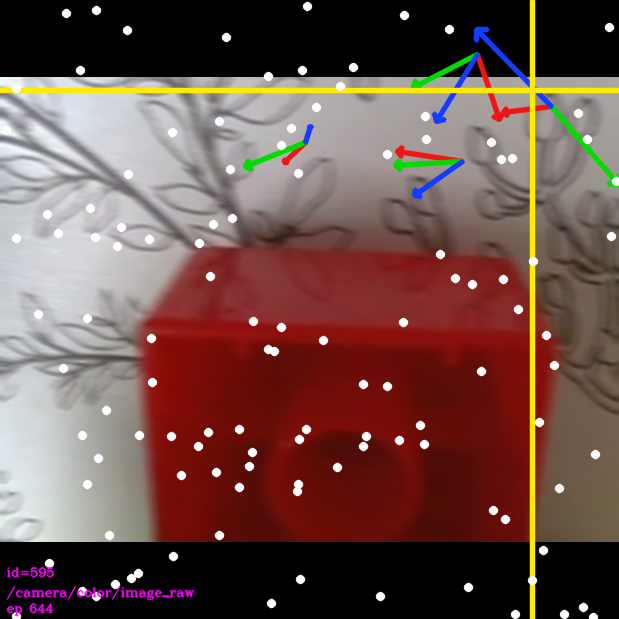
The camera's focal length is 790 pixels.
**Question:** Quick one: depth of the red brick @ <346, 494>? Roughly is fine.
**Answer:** 68 mm

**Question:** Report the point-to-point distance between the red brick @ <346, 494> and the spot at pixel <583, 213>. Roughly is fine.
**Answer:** 37 mm

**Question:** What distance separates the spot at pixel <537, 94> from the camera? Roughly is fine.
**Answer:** 74 mm

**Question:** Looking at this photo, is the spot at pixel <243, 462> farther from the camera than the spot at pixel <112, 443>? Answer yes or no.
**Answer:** No

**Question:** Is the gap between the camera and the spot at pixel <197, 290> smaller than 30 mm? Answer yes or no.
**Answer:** No

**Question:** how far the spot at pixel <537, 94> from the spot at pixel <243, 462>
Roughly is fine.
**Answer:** 44 mm

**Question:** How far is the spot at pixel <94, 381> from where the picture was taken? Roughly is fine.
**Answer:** 90 mm

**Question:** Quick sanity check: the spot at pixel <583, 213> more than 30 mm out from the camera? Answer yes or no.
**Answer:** Yes

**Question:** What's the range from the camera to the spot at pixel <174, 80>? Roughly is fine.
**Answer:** 76 mm

